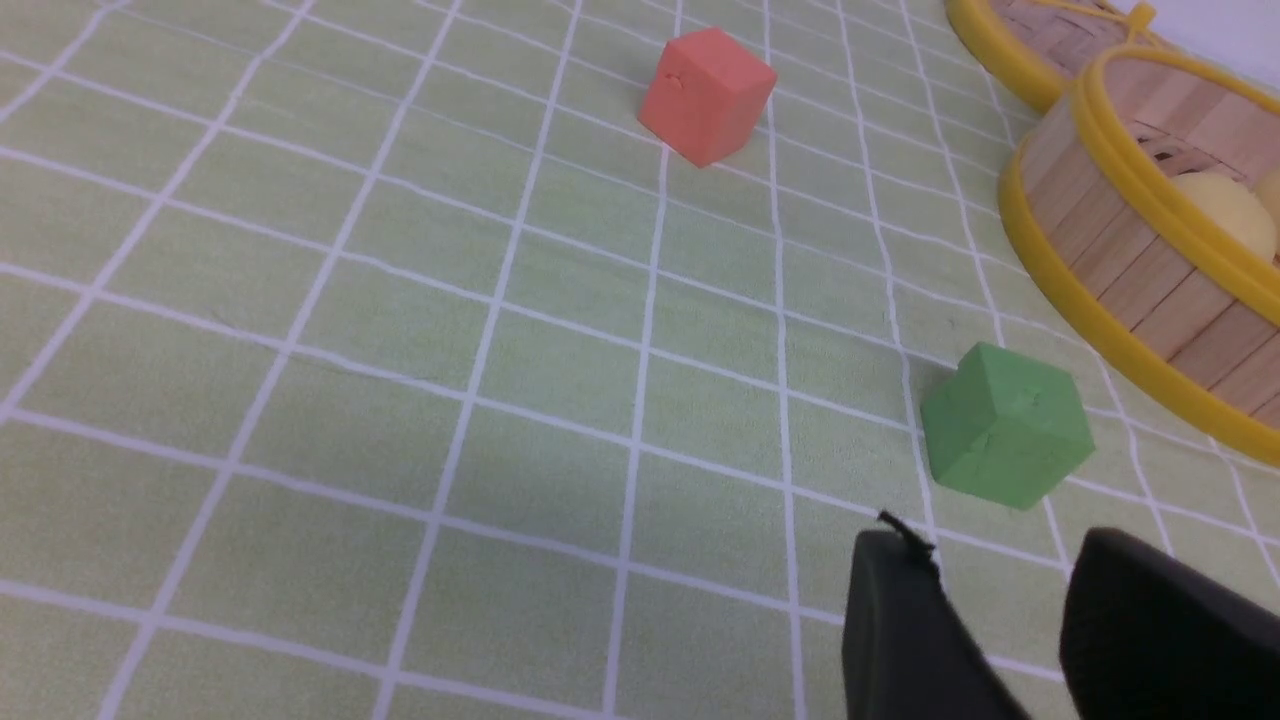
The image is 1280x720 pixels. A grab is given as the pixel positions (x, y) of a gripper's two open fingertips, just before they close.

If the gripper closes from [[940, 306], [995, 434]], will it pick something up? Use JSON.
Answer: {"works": false, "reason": "finger_hits_object"}

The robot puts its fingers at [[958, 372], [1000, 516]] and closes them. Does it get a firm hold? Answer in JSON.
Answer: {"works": true}

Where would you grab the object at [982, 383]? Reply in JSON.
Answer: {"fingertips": [[911, 373], [982, 503]]}

